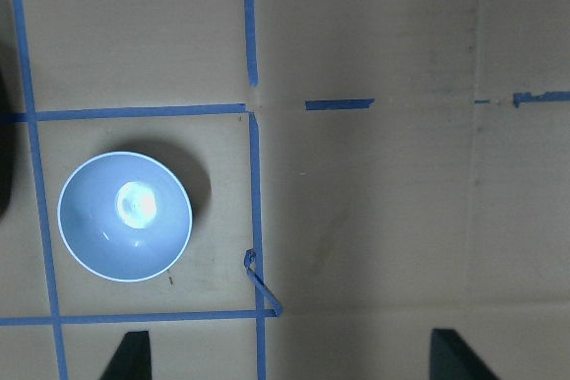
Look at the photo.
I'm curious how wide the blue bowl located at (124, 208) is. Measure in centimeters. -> Just about 13.8 centimeters.
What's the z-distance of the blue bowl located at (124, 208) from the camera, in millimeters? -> Close to 510 millimeters.
